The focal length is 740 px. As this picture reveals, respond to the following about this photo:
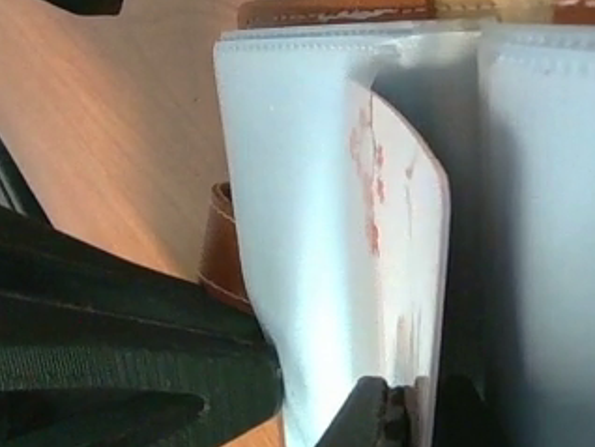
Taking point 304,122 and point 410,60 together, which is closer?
point 410,60

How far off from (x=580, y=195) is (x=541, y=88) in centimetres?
1.1

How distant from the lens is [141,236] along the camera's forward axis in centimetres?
24.7

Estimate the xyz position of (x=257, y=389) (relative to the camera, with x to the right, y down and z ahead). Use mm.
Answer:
(-7, 32, 149)

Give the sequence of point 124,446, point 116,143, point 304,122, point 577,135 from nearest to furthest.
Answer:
point 577,135 → point 304,122 → point 124,446 → point 116,143

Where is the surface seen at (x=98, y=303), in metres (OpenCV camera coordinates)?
(-0.040, 0.016, 0.159)

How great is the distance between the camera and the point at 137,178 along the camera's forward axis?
23.9 cm

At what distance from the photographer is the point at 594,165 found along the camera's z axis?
0.216 ft

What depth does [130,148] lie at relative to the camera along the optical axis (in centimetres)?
24.1

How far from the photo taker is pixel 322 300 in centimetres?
13.0

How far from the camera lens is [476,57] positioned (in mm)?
85

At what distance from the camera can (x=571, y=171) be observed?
68 millimetres

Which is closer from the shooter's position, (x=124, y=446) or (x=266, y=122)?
(x=266, y=122)

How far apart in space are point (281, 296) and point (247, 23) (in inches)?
2.11

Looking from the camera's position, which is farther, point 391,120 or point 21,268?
point 21,268

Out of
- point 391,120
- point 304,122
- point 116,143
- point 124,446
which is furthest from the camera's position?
point 116,143

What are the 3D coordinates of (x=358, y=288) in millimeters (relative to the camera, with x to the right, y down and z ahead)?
(10, 10, 119)

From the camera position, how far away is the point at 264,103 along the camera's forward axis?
0.130m

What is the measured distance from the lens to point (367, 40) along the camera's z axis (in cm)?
10.0

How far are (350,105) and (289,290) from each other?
0.046m

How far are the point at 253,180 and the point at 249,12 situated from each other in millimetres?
34

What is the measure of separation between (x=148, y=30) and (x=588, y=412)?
166 millimetres

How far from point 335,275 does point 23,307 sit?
5.7 cm
